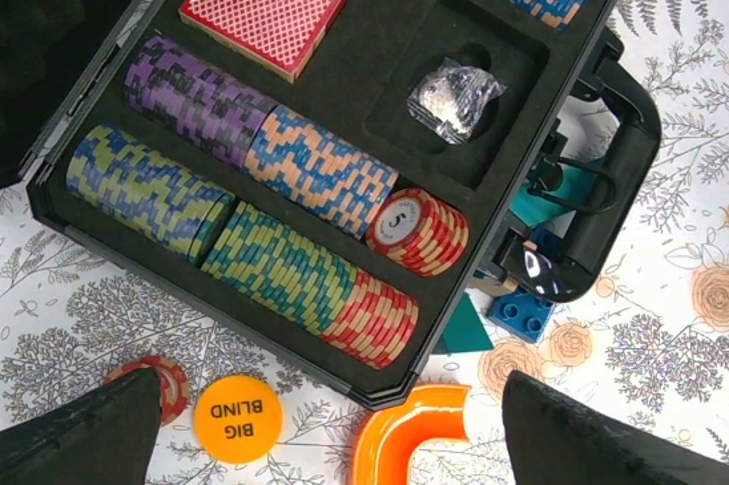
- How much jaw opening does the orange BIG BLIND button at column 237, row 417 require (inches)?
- 1.9 inches, roughly.
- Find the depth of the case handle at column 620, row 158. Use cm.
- I'd estimate 31.8 centimeters.
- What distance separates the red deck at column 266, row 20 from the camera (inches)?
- The depth is 11.1 inches.
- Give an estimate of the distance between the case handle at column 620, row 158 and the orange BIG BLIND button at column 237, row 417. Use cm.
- ~25.8 centimeters
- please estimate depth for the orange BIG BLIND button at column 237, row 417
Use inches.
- Somewhere near 12.4 inches.
